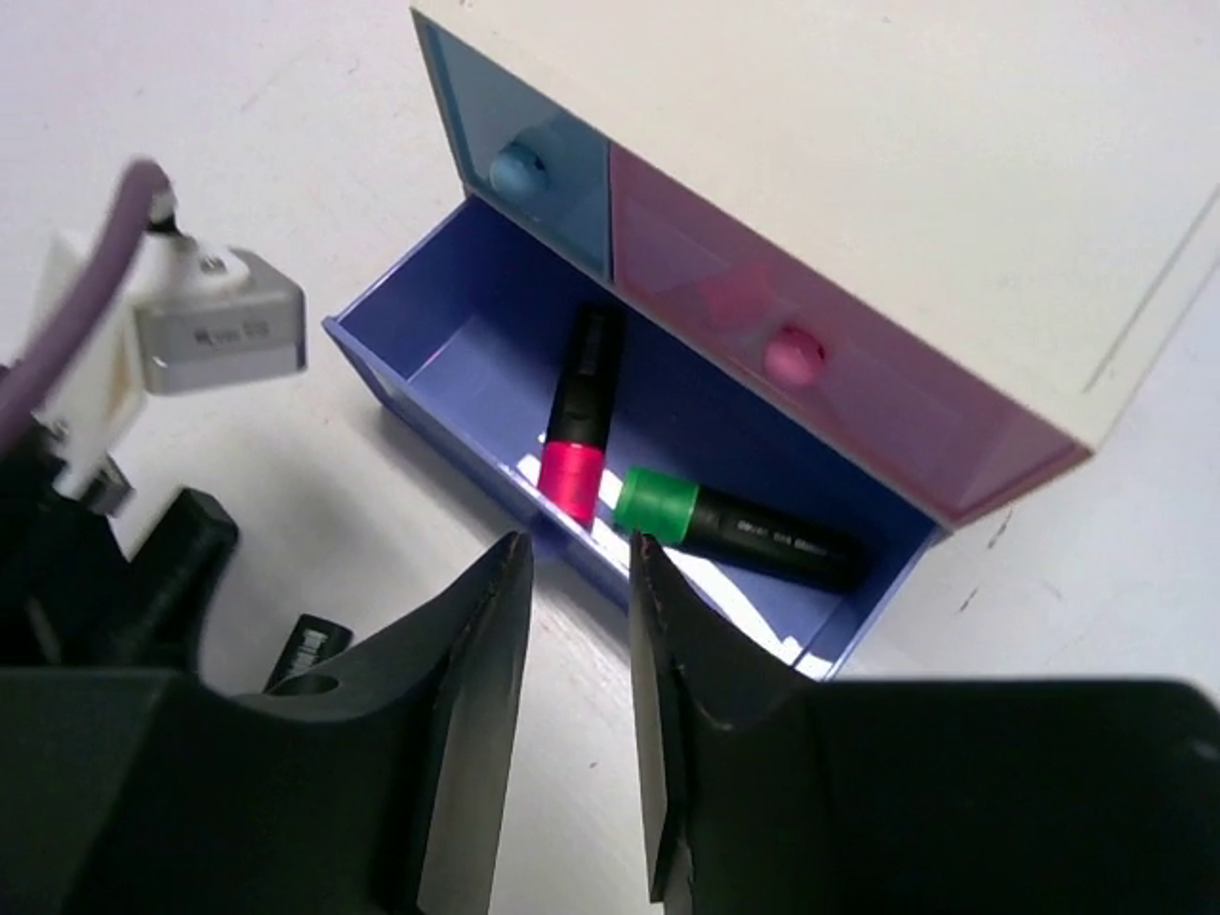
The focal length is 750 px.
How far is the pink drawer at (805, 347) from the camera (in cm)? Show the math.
Actual size ≈ 14.8 cm
Edge pixels: (613, 221), (1024, 491)
Size in pixels = √((1024 − 613)² + (491 − 221)²) = 492 px
Depth = focal length × actual size / size in pixels = 750 × 14.8 / 492 = 22.6 cm
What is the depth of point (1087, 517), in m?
0.336
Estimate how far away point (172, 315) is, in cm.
17.1
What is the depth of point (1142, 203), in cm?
20.0
